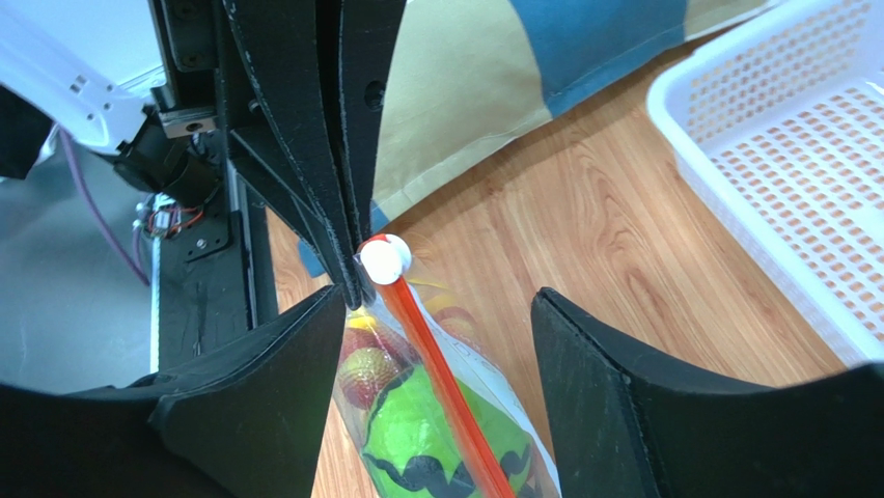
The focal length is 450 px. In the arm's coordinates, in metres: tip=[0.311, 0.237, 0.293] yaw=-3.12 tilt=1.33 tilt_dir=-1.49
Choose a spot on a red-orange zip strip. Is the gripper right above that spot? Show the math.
Red-orange zip strip: at (436, 379)
Going straight down, the gripper lands at: (510, 398)
Error right in the picture ≈ -0.007 m
Error up in the picture ≈ -0.021 m (measured parallel to the ground, though from here the point appears above the landing spot)
Picture right, in the arm's axes = (cos(yaw), sin(yaw)) = (cos(-3.12), sin(-3.12)) = (-1.000, -0.022)
Picture up, in the arm's axes = (-sin(yaw), cos(yaw)) = (0.022, -1.000)
Move = error right * picture right + error up * picture up = -0.007 * (-1.000, -0.022) + (-0.021) * (0.022, -1.000) = (0.007, 0.021) m
Goal = tip + move = (0.311, 0.237) + (0.007, 0.021) = (0.318, 0.258) m
Distance to move = sqrt(0.007^2 + 0.021^2) = 0.022 m
Lined up (within 0.02 m)? 0.022 >= 0.02, so no
